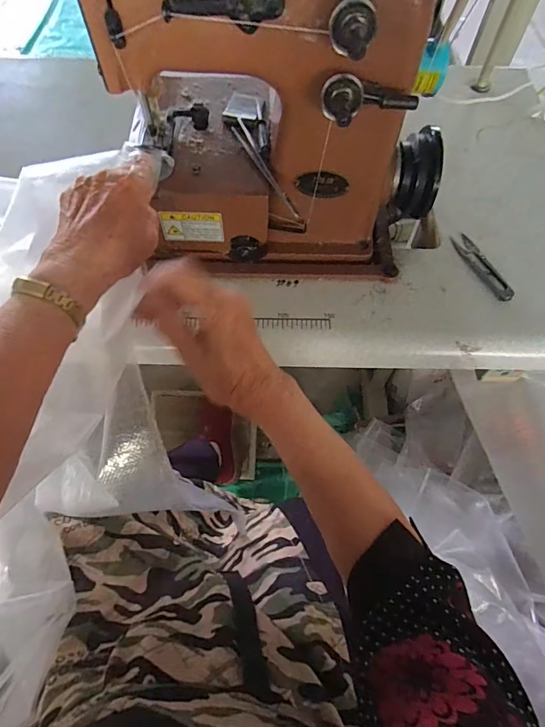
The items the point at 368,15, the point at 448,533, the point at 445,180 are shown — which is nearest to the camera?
the point at 368,15

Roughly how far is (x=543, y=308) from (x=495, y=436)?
0.265 meters

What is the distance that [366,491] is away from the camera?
32.6 cm

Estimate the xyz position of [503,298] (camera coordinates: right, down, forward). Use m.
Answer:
(0.253, -0.072, 0.468)

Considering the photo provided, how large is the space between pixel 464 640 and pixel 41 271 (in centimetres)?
38.0

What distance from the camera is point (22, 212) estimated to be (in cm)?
37.7

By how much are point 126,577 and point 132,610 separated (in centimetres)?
4.6

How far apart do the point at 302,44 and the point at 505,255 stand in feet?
1.100

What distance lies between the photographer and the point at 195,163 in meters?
0.415

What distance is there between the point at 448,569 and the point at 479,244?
0.377 metres

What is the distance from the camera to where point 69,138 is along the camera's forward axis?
2.058ft

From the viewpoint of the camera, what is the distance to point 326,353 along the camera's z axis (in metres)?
0.454

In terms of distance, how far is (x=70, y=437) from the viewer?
0.324m

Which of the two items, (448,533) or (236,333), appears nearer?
(236,333)

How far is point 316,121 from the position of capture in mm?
370

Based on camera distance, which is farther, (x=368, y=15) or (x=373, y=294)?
(x=373, y=294)

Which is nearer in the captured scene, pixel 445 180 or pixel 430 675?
pixel 430 675

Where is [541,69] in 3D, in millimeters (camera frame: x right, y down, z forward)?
(1304, -1425, 2069)

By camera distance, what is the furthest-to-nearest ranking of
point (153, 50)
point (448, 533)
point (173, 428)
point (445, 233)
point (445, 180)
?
point (173, 428), point (448, 533), point (445, 180), point (445, 233), point (153, 50)

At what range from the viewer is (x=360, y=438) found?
96.8 cm

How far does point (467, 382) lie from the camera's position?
0.675 meters

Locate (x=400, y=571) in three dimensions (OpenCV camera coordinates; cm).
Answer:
(9.1, 14.8, 30.3)

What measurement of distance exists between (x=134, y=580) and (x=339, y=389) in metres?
0.736
